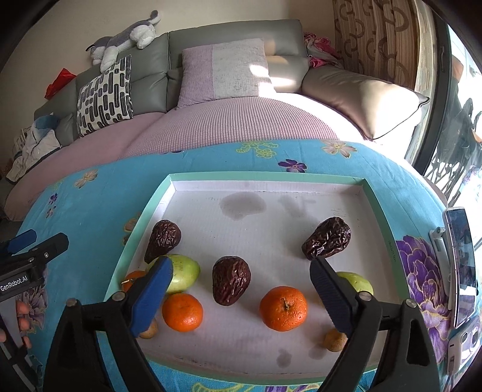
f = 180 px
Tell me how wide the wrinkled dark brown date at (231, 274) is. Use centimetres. 3 centimetres
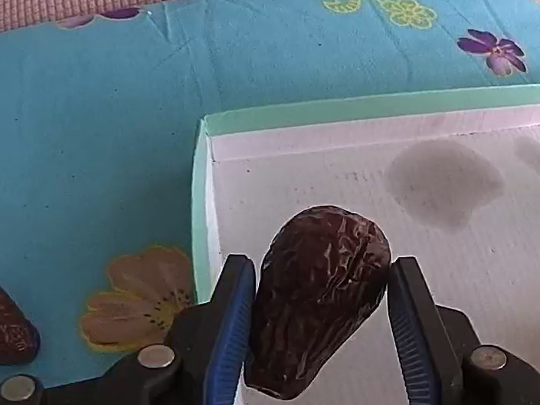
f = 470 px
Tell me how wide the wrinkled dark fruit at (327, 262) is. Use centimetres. 3 centimetres
